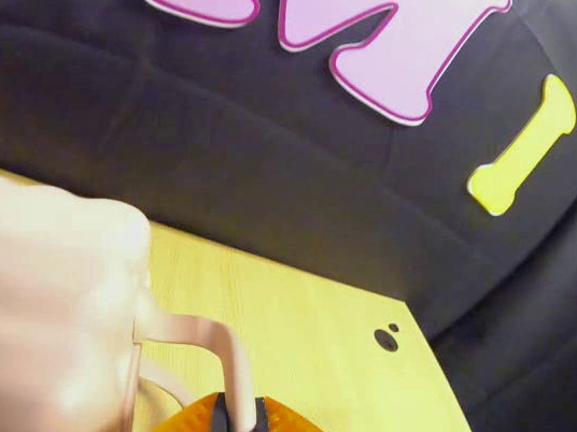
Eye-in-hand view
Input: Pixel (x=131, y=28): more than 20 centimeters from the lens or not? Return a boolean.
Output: True
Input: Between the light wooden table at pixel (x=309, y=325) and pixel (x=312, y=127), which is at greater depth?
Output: The light wooden table at pixel (x=309, y=325)
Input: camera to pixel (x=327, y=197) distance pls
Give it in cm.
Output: 45.7 centimeters
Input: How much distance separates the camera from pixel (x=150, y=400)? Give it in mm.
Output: 259 millimeters
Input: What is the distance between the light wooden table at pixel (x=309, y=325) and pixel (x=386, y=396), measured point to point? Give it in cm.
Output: 18.2 centimeters
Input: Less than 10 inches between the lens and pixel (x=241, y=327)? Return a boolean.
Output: False
